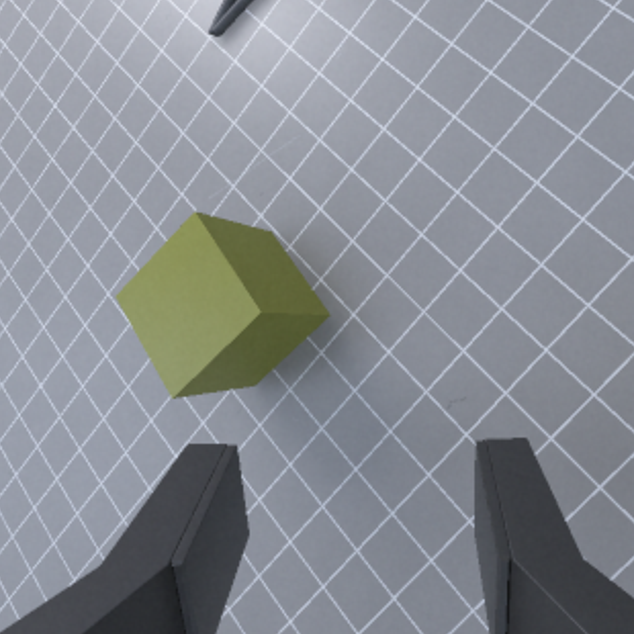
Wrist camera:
Q1. How much do the fingers need to go left or right to get in line with the cube seen at (219,305)? (Unit: cm) No need to be exact. Tell me briefly.
A1. 4 centimetres left or so.

Q2. Determine whether the gripper is lined up with the spot at (581,119) to a tolerance of 5 centimetres. Answer yes or no.
A2. no

Q3. left/right distance from the fingertips to the spot at (62,477)
(Unit: cm) No need to be exact. Tell me briefly.
A3. It comes to 11 centimetres left.

Q4. 3.3 centimetres forward along the gripper axis — would that still leave it short of the cube seen at (219,305)? Answer yes or no.
A4. yes

Q5. With 19 centimetres more along my pointing direction, would I still be short of the spot at (62,477)? Answer yes or no.
A5. no

Q6. What forward advance puts the fingertips level with the spot at (581,119)? (Unit: cm) No need to be exact. Tell me briefly.
A6. 7 centimetres or so.

